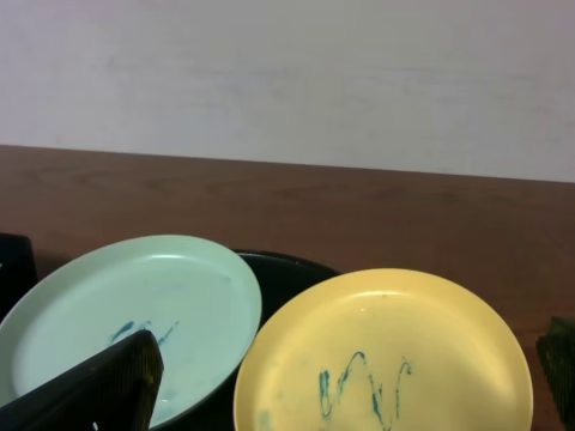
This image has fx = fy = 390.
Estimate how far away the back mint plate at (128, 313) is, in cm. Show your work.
Real size ≈ 17.9 cm
Edges: (9, 311), (251, 341)
Apparent size = sqrt((251 - 9)^2 + (341 - 311)^2) = 244 px
Distance from the camera = focal length * real size / apparent size = 390 * 17.9 / 244 = 28.6 cm
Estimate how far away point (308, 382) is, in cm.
27.3
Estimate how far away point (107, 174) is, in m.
0.566
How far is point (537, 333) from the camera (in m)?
0.323
